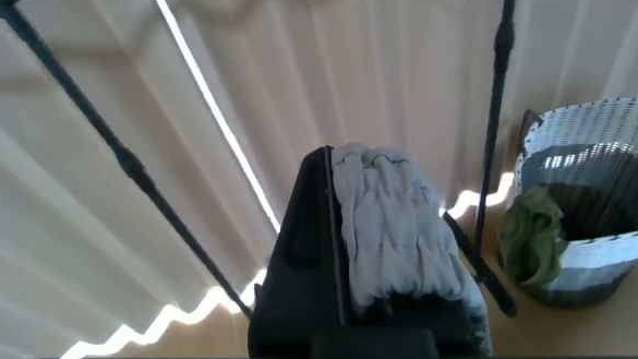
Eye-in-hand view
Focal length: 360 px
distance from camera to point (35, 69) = 66cm
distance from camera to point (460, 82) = 99cm
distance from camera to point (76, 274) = 103cm
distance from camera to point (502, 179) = 133cm
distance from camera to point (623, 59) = 112cm
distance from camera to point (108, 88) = 72cm
